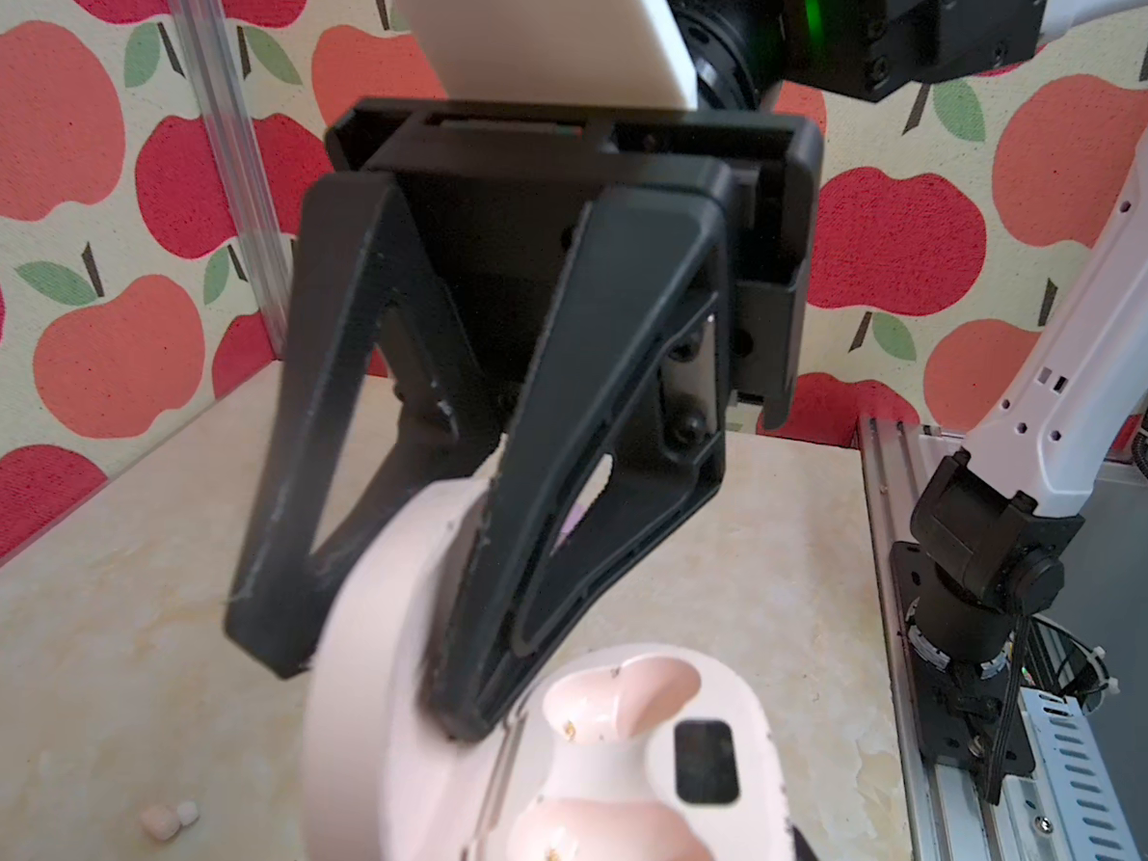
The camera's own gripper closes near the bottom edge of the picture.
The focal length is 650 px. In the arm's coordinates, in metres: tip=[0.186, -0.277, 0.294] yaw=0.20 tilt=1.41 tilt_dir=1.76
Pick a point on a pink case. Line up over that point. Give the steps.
Pink case: at (618, 821)
Spot straight below the gripper: (630, 851)
Offset right in the image ~ -0.002 m
Offset up in the image ~ -0.006 m (measured parallel to the ground, though from here the point appears above the landing spot)
Image right, in the arm's axes = (cos(yaw), sin(yaw)) = (cos(0.20), sin(0.20)) = (0.980, 0.199)
Image up, in the arm's axes = (-sin(yaw), cos(yaw)) = (-0.199, 0.980)
Move = offset right * image right + offset up * image up = -0.002 * (0.980, 0.199) + (-0.006) * (-0.199, 0.980) = (-0.001, -0.006) m
New position = tip + move = (0.186, -0.277) + (-0.001, -0.006) = (0.185, -0.283) m
Length of the move = sqrt((-0.001)**2 + (-0.006)**2) = 0.006 m
Already lined up (within 0.02 m)? 0.006 < 0.02, so yes
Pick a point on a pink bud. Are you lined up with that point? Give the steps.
Pink bud: at (167, 819)
Spot straight below the gripper: (630, 851)
Offset right in the image ~ -0.258 m
Offset up in the image ~ 0.149 m
Image right, in the arm's axes = (cos(yaw), sin(yaw)) = (cos(0.20), sin(0.20)) = (0.980, 0.199)
Image up, in the arm's axes = (-sin(yaw), cos(yaw)) = (-0.199, 0.980)
Move = offset right * image right + offset up * image up = -0.258 * (0.980, 0.199) + 0.149 * (-0.199, 0.980) = (-0.282, 0.095) m
New position = tip + move = (0.186, -0.277) + (-0.282, 0.095) = (-0.096, -0.182) m
Length of the move = sqrt((-0.282)**2 + 0.095**2) = 0.298 m
Lined up (within 0.02 m)? 0.298 >= 0.02, so no
